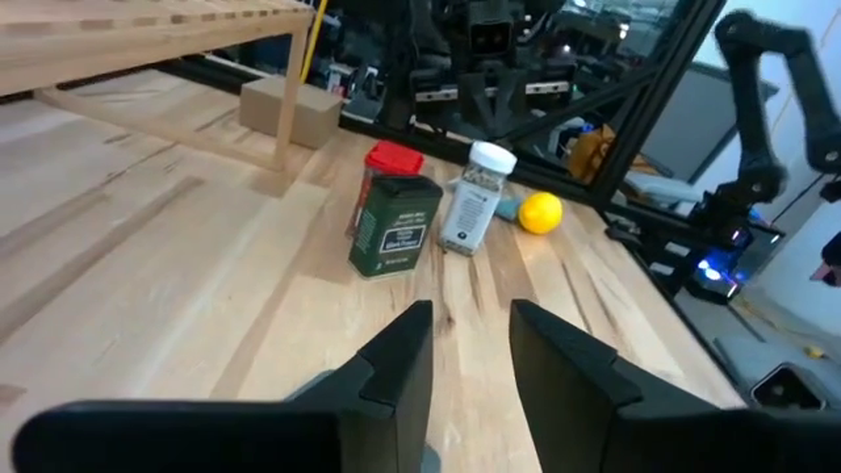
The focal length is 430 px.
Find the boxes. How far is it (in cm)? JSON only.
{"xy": [397, 227], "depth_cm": 34.8}
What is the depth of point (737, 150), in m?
1.19
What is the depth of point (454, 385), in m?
0.30
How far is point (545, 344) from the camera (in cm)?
7.7
